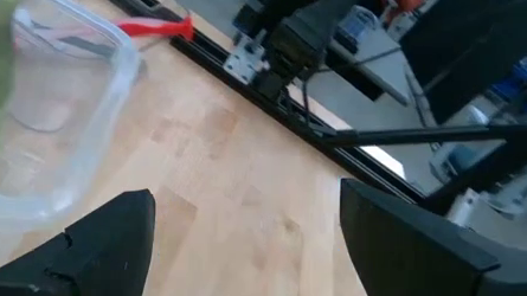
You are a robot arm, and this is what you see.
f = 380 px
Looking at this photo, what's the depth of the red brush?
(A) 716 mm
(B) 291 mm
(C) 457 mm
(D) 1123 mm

(C) 457 mm

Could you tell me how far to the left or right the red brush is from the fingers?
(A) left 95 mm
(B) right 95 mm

(A) left 95 mm

